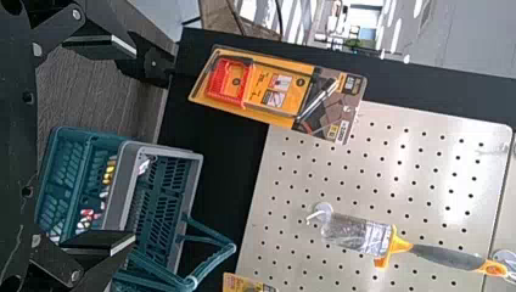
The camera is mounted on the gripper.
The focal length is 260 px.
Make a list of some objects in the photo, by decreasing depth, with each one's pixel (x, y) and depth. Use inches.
teal plastic basket: [160, 195]; 20.4 in
metal pegboard: [437, 178]; 17.5 in
orange and black tool: [377, 240]; 14.5 in
teal plastic basket: [74, 163]; 14.3 in

